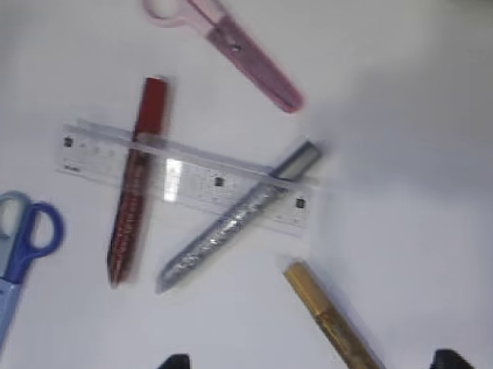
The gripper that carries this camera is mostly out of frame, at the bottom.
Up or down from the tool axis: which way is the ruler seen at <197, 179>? Move down.
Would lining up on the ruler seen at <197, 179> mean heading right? Nope
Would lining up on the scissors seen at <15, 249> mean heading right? Nope
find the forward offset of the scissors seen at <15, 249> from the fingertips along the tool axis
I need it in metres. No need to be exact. Approximately 0.24 metres.
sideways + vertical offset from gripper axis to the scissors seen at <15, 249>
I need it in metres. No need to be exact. Move 0.18 metres left and 0.08 metres down.
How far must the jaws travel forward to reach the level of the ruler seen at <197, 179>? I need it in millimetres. The ruler seen at <197, 179> is 224 millimetres ahead.
